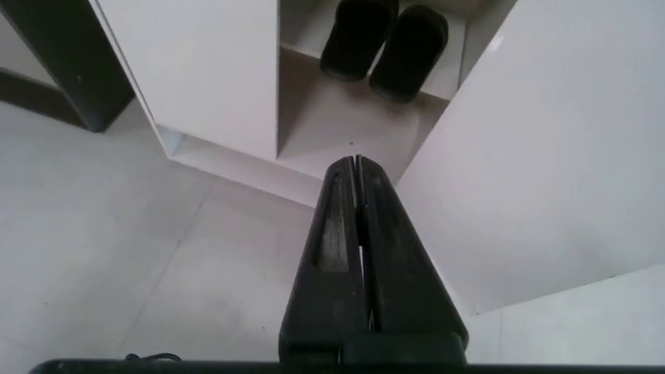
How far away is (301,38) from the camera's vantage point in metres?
0.510

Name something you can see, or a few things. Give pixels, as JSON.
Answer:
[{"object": "open door", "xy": [561, 156]}]
